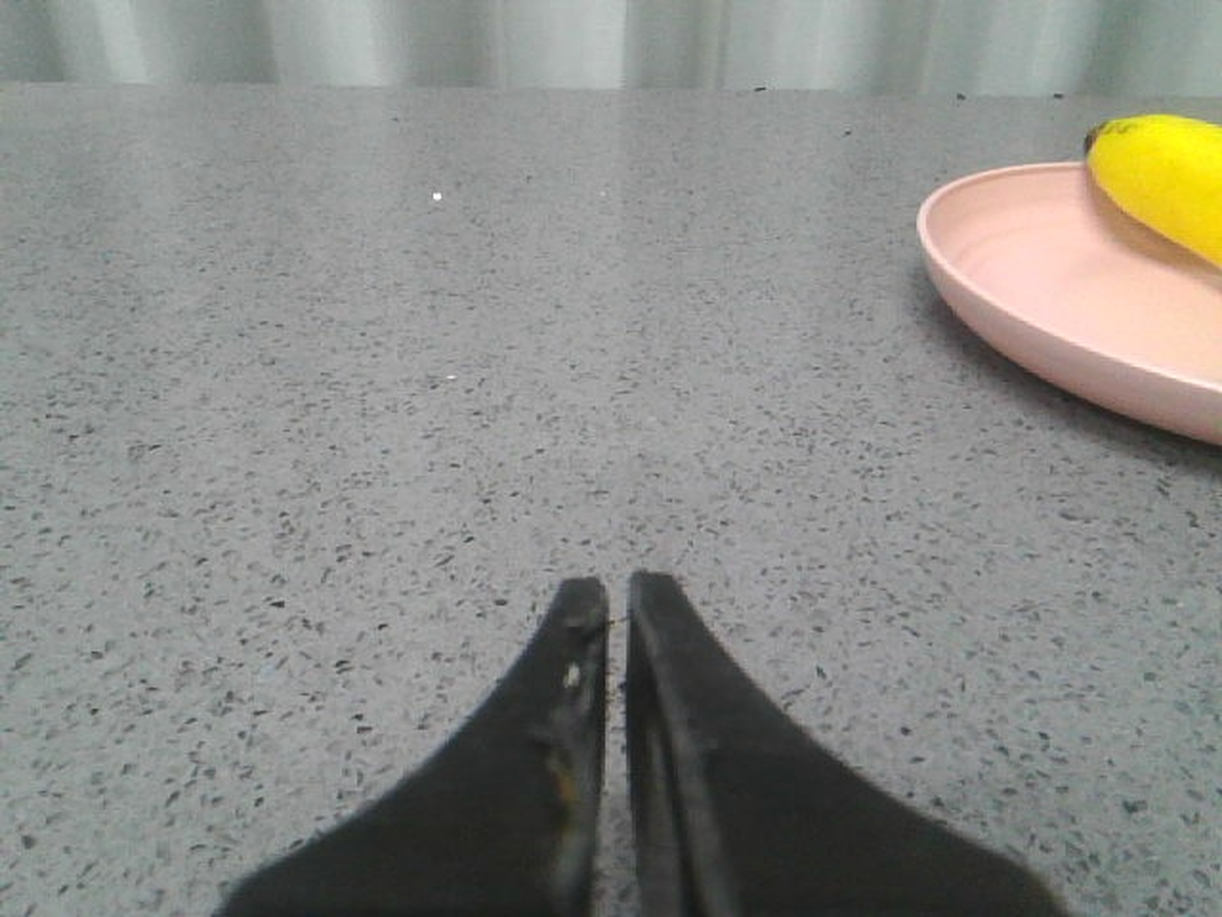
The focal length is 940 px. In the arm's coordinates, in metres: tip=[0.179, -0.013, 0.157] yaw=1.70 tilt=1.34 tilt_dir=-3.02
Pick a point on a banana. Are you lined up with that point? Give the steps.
Banana: pixel (1156, 163)
Spot straight below the gripper: (585, 909)
Offset right in the picture ≈ 0.194 m
Offset up in the picture ≈ 0.254 m
Picture right, in the arm's axes = (cos(yaw), sin(yaw)) = (cos(1.70), sin(1.70)) = (-0.129, 0.992)
Picture up, in the arm's axes = (-sin(yaw), cos(yaw)) = (-0.992, -0.129)
Move = offset right × picture right + offset up × picture up = 0.194 × (-0.129, 0.992) + 0.254 × (-0.992, -0.129) = (-0.277, 0.160) m
Target = tip + move = (0.179, -0.013) + (-0.277, 0.160) = (-0.098, 0.147) m
Distance to move = √((-0.277)² + 0.160²) = 0.320 m
Lined up (within 0.02 m)? 0.320 ≥ 0.02, so no
